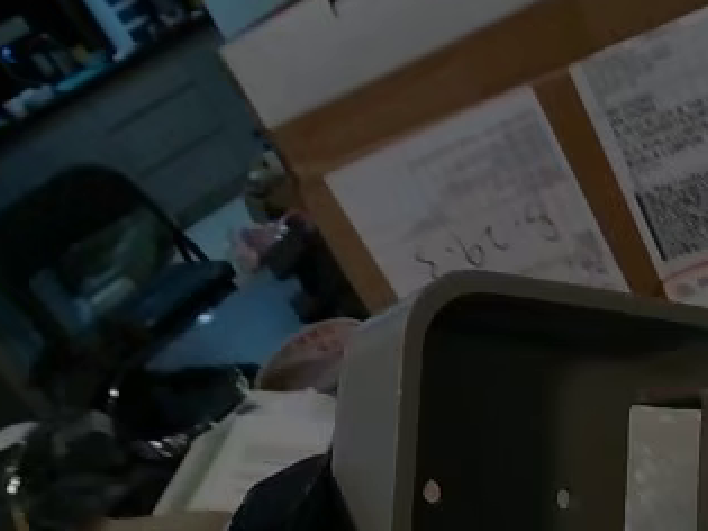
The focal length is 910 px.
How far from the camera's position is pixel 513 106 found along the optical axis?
11.86 inches

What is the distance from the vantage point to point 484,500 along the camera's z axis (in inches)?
4.00

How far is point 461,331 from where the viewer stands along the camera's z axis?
100mm

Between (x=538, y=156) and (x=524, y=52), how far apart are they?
3.6 cm

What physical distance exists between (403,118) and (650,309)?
9.21 inches

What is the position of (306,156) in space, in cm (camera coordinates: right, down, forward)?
(-1.6, -4.0, 34.7)

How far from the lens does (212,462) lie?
1.661 ft

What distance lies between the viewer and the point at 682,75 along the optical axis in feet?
0.895

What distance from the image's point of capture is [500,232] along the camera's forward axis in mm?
330

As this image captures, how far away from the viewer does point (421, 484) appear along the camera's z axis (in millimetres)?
102

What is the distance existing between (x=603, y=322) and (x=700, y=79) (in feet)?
0.662

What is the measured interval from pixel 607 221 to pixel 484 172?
46mm

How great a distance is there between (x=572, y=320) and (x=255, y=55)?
25.1 centimetres

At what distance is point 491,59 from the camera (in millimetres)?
296

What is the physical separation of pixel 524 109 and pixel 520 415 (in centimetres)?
21.1

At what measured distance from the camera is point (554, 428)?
4.14 inches

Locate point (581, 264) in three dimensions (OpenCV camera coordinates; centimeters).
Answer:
(8.2, 0.0, 32.3)

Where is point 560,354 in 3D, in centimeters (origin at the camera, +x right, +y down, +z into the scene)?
(2.4, 1.0, 10.4)
